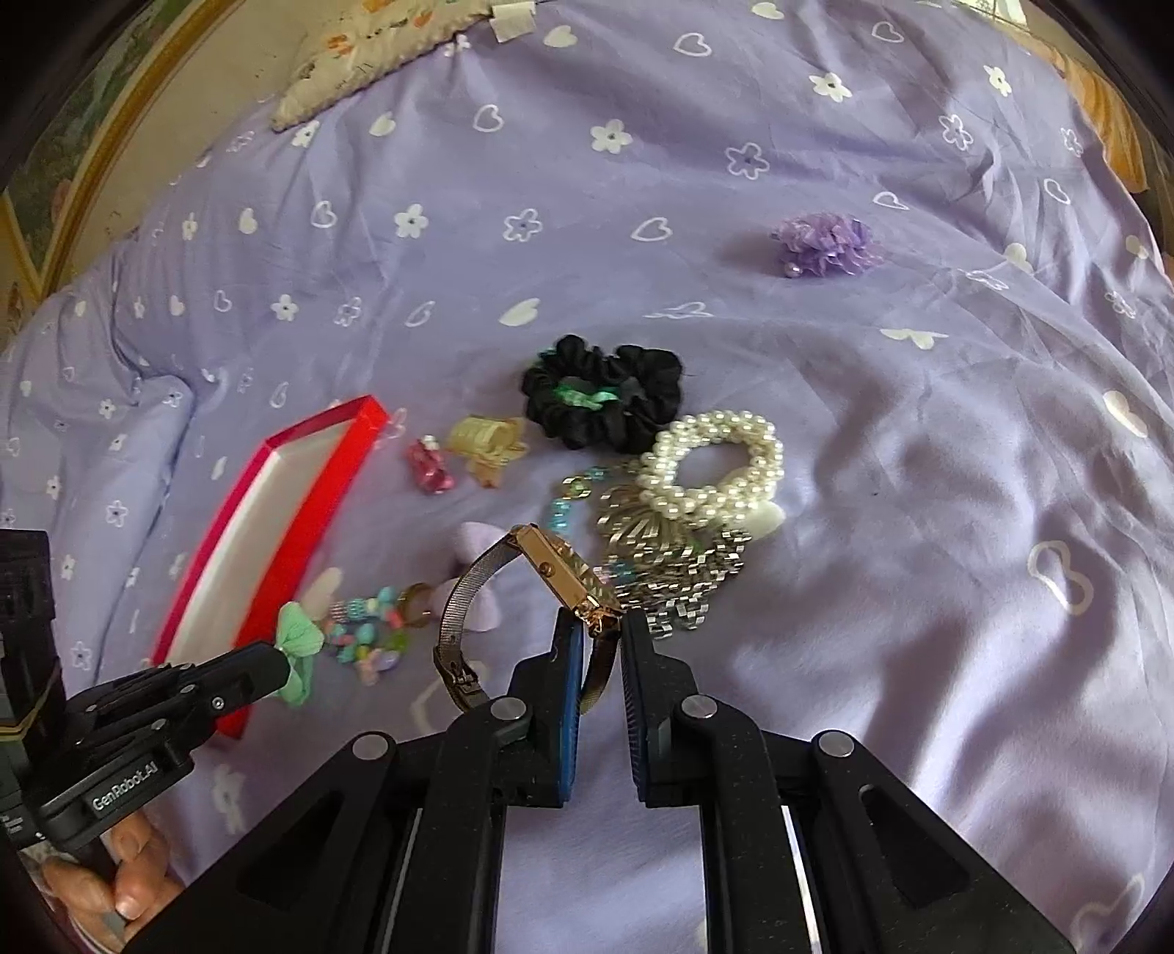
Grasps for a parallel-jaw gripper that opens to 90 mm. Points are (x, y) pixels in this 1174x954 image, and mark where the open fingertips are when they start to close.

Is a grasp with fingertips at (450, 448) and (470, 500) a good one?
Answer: No

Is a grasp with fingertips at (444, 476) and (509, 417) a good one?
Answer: Yes

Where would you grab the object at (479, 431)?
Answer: [[445, 451], [536, 449]]

